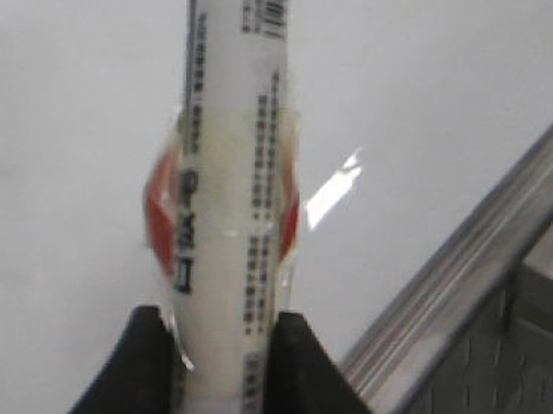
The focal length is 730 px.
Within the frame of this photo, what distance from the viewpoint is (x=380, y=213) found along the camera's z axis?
0.216m

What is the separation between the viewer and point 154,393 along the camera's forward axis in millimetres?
88

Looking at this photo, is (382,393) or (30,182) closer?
(30,182)

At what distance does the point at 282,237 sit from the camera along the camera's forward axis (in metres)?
0.111

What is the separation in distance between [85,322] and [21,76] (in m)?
0.062

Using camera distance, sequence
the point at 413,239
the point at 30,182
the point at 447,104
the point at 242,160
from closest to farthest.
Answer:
the point at 242,160
the point at 30,182
the point at 413,239
the point at 447,104

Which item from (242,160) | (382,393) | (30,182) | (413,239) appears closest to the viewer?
(242,160)

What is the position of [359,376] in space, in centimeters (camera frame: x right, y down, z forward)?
(2.1, 4.3, 19.6)

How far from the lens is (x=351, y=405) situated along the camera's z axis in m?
0.089

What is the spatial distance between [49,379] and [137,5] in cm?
10.0

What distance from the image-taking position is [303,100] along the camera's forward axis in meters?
0.214

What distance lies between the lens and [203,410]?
0.341 feet

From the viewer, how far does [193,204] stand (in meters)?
0.103

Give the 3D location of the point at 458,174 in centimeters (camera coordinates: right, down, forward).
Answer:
(5.6, -1.0, 23.4)

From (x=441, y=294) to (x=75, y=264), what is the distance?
103 mm

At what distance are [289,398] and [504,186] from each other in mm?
167

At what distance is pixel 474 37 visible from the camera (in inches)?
10.03

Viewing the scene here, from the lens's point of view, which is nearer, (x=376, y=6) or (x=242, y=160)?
(x=242, y=160)

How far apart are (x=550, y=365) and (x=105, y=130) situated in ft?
1.181

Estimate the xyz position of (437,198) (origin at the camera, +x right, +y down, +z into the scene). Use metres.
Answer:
(0.048, -0.003, 0.227)

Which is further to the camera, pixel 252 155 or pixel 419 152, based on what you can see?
pixel 419 152

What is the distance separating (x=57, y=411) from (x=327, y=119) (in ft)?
0.357

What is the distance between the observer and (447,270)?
21.7 cm
